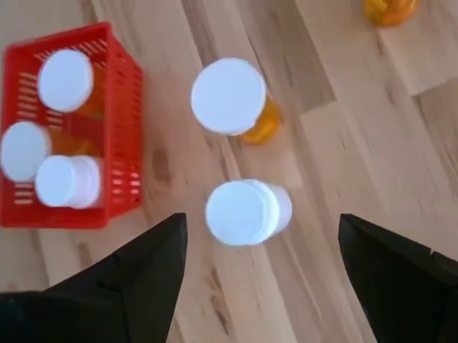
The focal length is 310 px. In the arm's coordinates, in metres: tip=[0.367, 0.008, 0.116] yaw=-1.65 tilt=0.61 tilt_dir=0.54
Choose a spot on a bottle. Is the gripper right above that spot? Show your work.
Bottle: at (248, 208)
Spot straight below the gripper: (317, 218)
Error right in the image ≈ -0.027 m
Error up in the image ≈ 0.007 m
Image right, in the arm's axes = (cos(yaw), sin(yaw)) = (cos(-1.65), sin(-1.65)) = (-0.079, -0.997)
Image up, in the arm's axes = (-sin(yaw), cos(yaw)) = (0.997, -0.079)
Move = error right × image right + error up × image up = -0.027 × (-0.079, -0.997) + 0.007 × (0.997, -0.079) = (0.009, 0.026) m
Target = tip + move = (0.367, 0.008) + (0.009, 0.026) = (0.376, 0.034) m
Length of the move = √(0.009² + 0.026²) = 0.028 m
Lined up (within 0.02 m)? 0.028 ≥ 0.02, so no
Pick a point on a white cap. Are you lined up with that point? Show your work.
White cap: at (229, 87)
Spot straight below the gripper: (317, 218)
Error right in the image ≈ -0.038 m
Error up in the image ≈ 0.077 m
Image right, in the arm's axes = (cos(yaw), sin(yaw)) = (cos(-1.65), sin(-1.65)) = (-0.079, -0.997)
Image up, in the arm's axes = (-sin(yaw), cos(yaw)) = (0.997, -0.079)
Move = error right × image right + error up × image up = -0.038 × (-0.079, -0.997) + 0.077 × (0.997, -0.079) = (0.080, 0.032) m
Target = tip + move = (0.367, 0.008) + (0.080, 0.032) = (0.447, 0.040) m
Length of the move = √(0.080² + 0.032²) = 0.086 m
Lined up (within 0.02 m)? 0.086 ≥ 0.02, so no
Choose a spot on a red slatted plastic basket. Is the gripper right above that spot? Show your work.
Red slatted plastic basket: at (114, 132)
Spot straight below the gripper: (317, 218)
Error right in the image ≈ -0.136 m
Error up in the image ≈ 0.062 m
Image right, in the arm's axes = (cos(yaw), sin(yaw)) = (cos(-1.65), sin(-1.65)) = (-0.079, -0.997)
Image up, in the arm's axes = (-sin(yaw), cos(yaw)) = (0.997, -0.079)
Move = error right × image right + error up × image up = -0.136 × (-0.079, -0.997) + 0.062 × (0.997, -0.079) = (0.073, 0.131) m
Target = tip + move = (0.367, 0.008) + (0.073, 0.131) = (0.440, 0.139) m
Length of the move = √(0.073² + 0.131²) = 0.150 m
Lined up (within 0.02 m)? 0.150 ≥ 0.02, so no
